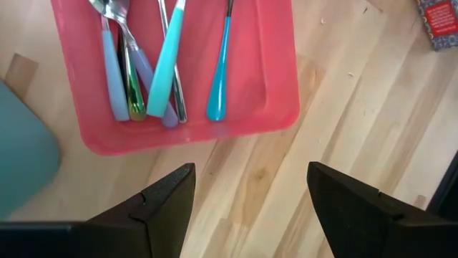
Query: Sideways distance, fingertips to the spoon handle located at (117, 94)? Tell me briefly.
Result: That's 125mm left.
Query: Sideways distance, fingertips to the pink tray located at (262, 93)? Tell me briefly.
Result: That's 27mm right.
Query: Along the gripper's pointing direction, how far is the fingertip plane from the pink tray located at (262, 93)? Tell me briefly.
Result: 173mm.
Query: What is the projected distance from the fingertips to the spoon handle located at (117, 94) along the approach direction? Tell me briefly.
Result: The spoon handle located at (117, 94): 133mm.
